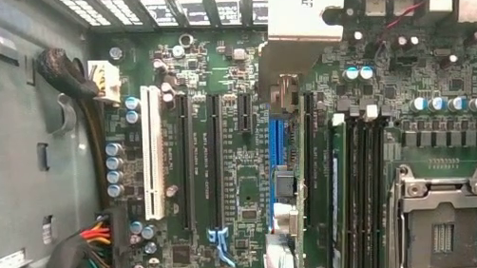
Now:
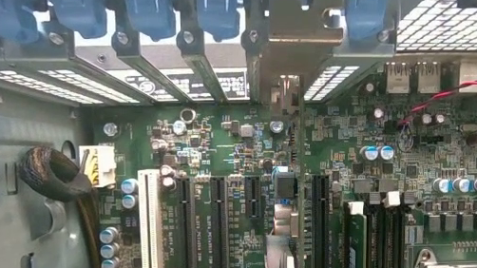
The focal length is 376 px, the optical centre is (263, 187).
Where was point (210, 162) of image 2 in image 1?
[206, 83]
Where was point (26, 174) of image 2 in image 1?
[42, 67]
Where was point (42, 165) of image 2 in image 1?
[56, 61]
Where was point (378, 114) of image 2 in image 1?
[358, 36]
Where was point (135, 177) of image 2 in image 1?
[138, 95]
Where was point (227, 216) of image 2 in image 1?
[221, 131]
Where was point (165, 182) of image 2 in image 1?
[165, 98]
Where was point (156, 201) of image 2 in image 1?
[157, 115]
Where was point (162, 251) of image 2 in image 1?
[163, 164]
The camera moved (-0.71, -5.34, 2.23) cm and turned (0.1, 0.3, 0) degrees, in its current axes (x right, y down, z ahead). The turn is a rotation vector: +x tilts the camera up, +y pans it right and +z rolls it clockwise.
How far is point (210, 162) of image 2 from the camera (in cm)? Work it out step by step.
In image 1: (206, 83)
Lens distortion: small
Without the rotation = (206, 83) rotated by (-0.1, -0.3, 0) degrees = (204, 84)
Parallax in y = 84 − 162 = -78 px
Pixels from centre = 84 − 187 = -103 px
Depth = (focal length × move down − pixels from centre × move ahead) ÷ parallax = (376 × (-5.34) − (-103) × 2.23) ÷ (-78) = (-2007.84 − (-229.69)) ÷ (-78) = -1778.15 ÷ (-78) = 22.8 cm
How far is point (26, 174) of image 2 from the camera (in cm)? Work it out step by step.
In image 1: (42, 67)
Lens distortion: small
Without the rotation = (42, 67) rotated by (-0.1, -0.3, 0) degrees = (39, 67)
Parallax in y = 67 − 174 = -107 px
Pixels from centre = 67 − 187 = -120 px
Depth = (focal length × move down − pixels from centre × move ahead) ÷ parallax = (376 × (-5.34) − (-120) × 2.23) ÷ (-107) = (-2007.84 − (-267.6)) ÷ (-107) = -1740.24 ÷ (-107) = 16.3 cm
